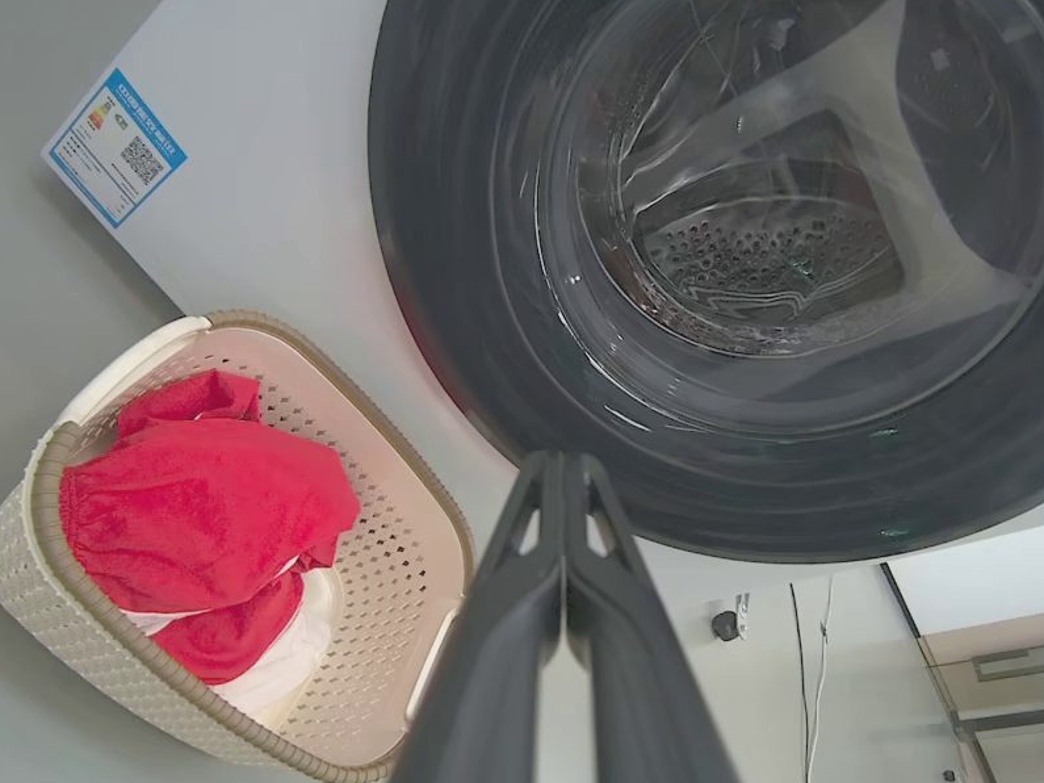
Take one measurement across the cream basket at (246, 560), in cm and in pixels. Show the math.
Actual span ≈ 22.7 cm
Opposite edges: (137, 714), (364, 395)
Span in the image = sqrt((364 - 137)^2 + (714 - 395)^2) = 392 px
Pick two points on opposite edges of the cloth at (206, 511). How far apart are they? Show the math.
Actual span ≈ 16.0 cm
Opposite edges: (118, 431), (299, 597)
Span in the image = sqrt((299 - 118)^2 + (597 - 431)^2) = 246 px
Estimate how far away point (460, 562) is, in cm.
49.4
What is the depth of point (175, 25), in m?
0.371
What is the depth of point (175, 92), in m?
0.393
